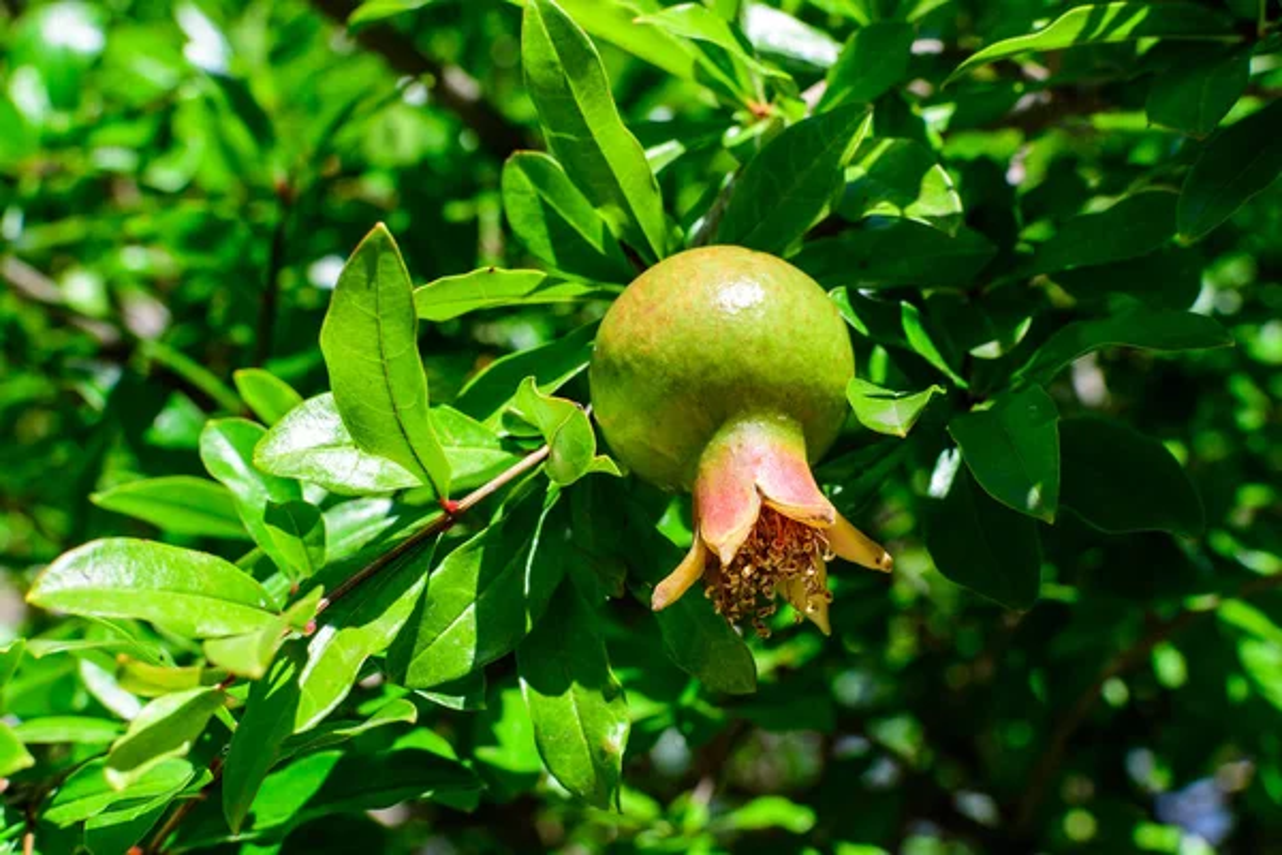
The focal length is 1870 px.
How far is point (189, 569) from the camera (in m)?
0.306
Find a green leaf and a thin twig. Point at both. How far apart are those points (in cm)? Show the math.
Green leaf: at (381, 362), depth ≈ 30.7 cm
Thin twig: at (436, 524), depth ≈ 32.8 cm
Offset across the image ≈ 2.9 cm
Depth offset = 32.8 − 30.7 = 2.1 cm
Straight-line distance = √(offset across the image² + depth offset²) = √(2.9² + 2.1²) = 3.6 cm
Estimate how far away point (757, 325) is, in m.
0.308
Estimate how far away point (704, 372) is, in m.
0.307
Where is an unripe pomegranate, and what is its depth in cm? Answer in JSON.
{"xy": [733, 422], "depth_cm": 30.7}
